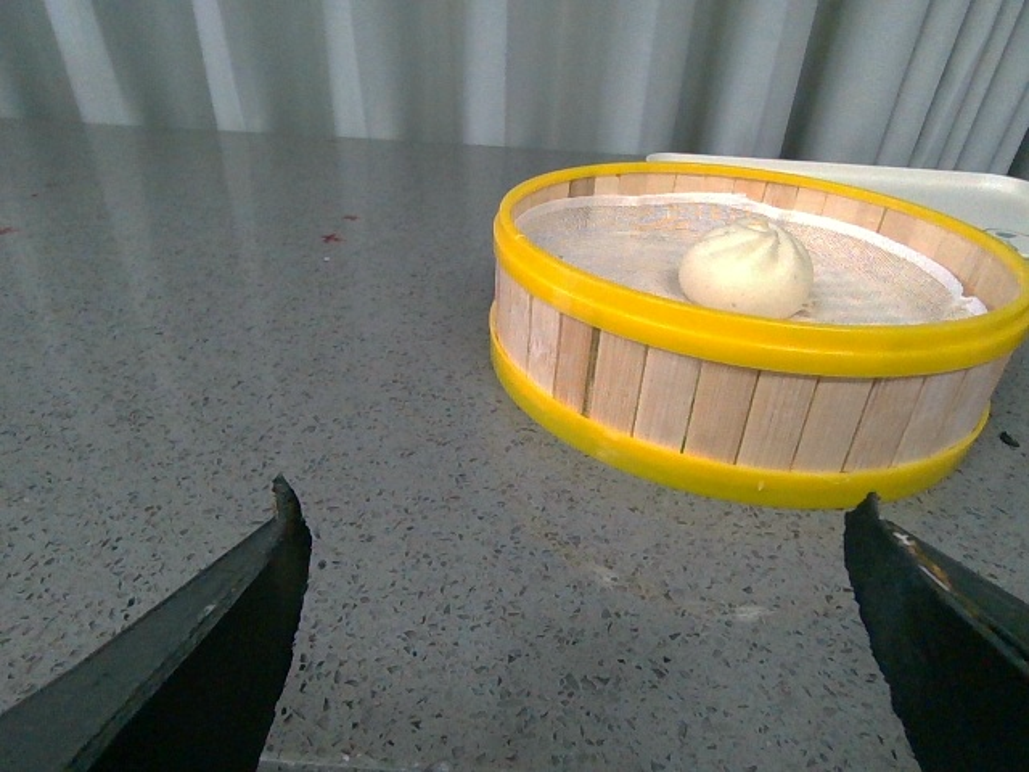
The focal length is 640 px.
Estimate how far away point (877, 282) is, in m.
0.325
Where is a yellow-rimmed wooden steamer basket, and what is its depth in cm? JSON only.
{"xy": [708, 402], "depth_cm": 20.8}
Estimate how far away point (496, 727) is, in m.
0.149
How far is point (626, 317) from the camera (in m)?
0.207
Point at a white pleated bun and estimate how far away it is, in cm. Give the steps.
Position in the image: (746, 269)
Edge pixels: (684, 255), (813, 274)
Apparent size = sqrt((813 - 684)**2 + (274 - 255)**2) = 130 px
True size ~ 5.5 cm
Depth = focal length * true size / apparent size = 640 * 5.5 / 130 = 27.1 cm
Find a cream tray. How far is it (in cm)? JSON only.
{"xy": [981, 190], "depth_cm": 64.0}
